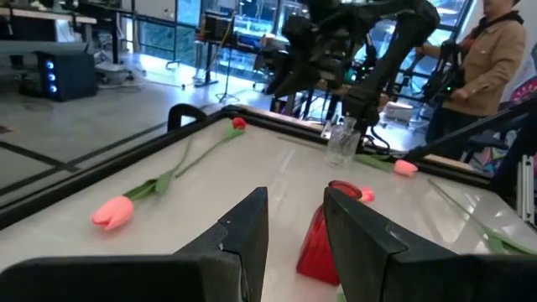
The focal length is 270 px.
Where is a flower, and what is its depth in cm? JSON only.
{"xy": [239, 124], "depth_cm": 71.5}
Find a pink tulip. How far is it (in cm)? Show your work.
Pixel: (114, 212)
Opposite edges: (105, 203), (121, 224)
Apparent size = sqrt((121 - 105)**2 + (224 - 203)**2) = 26 px
True size ~ 3.3 cm
Distance = focal length * true size / apparent size = 270 * 3.3 / 26 = 34.3 cm
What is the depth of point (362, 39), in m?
0.546
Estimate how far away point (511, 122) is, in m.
0.588
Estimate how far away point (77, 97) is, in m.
2.976
